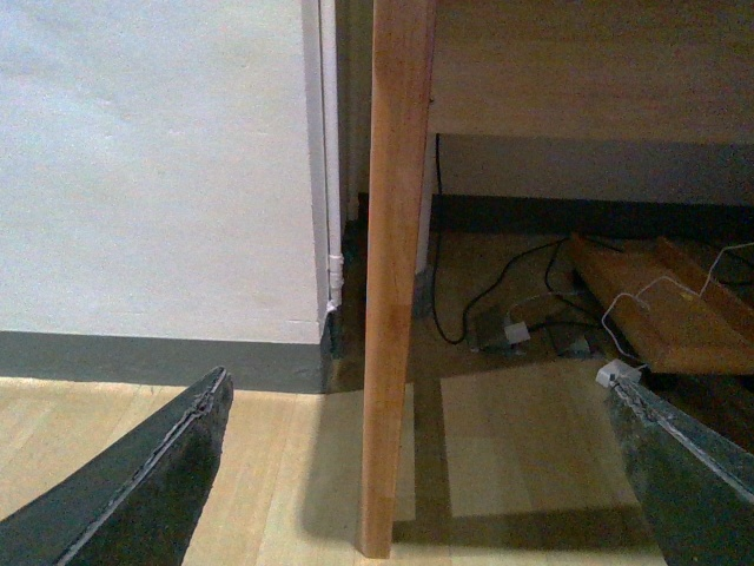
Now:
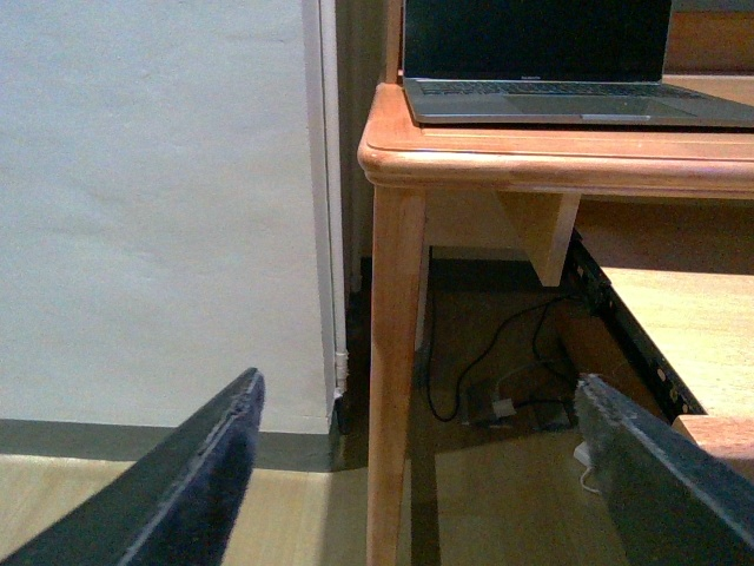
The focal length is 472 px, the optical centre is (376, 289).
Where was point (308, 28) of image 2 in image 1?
[306, 27]
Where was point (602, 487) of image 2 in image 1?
on the gripper
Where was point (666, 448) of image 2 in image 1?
on the gripper
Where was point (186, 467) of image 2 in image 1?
on the gripper
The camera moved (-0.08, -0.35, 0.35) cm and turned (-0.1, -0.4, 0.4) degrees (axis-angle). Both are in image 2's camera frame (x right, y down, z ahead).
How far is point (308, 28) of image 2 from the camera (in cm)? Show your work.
In image 1: (306, 27)
Lens distortion: small
Without the rotation = (306, 27) rotated by (0.1, 0.4, -0.4) degrees = (307, 27)
Parallax in x = 307 - 308 = -1 px, too small to triangulate
Depth ≈ 56.3 cm
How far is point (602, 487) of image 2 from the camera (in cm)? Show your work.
In image 1: it moves with the camera, so can't triangulate
Depth ≈ 9.1 cm
